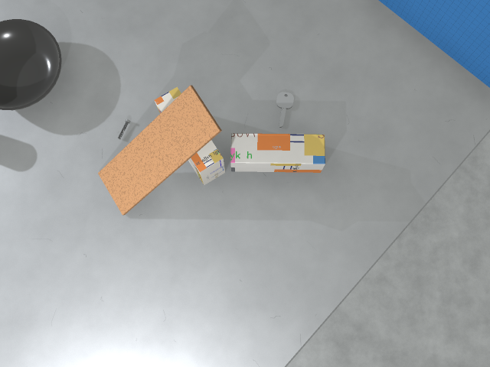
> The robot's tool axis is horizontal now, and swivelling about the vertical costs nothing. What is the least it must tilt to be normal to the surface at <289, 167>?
1 degree
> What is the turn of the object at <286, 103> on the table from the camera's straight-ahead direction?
10 degrees
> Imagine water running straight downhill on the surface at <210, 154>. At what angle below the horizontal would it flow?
0 degrees
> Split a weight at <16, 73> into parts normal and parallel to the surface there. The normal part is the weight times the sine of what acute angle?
90 degrees
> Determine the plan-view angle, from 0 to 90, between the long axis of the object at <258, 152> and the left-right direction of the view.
1 degree
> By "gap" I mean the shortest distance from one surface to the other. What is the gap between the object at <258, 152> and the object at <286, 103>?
0.023 m
